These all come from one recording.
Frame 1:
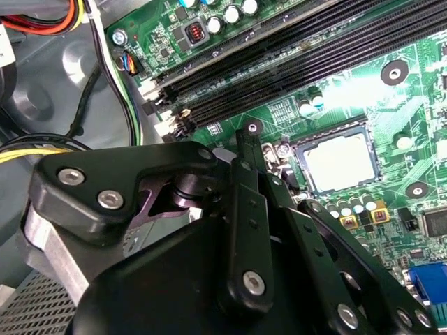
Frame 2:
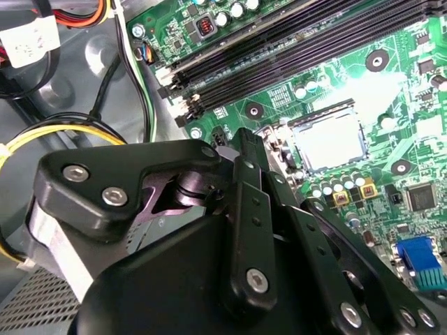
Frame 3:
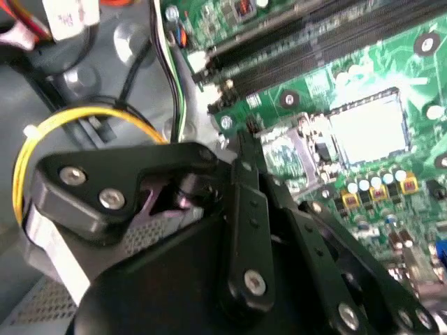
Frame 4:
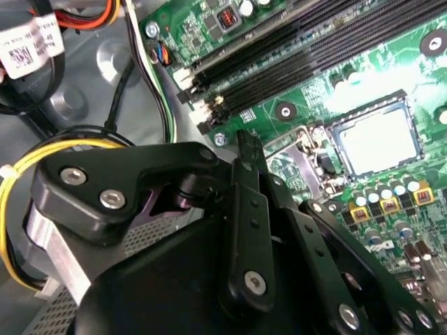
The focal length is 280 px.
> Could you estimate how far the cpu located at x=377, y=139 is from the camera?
15.1cm
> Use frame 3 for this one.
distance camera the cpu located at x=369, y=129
16.6cm
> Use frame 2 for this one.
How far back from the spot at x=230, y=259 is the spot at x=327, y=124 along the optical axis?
10.2cm
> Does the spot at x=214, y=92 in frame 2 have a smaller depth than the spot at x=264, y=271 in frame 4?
No
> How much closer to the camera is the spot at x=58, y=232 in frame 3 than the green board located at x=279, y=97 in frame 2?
10.2cm
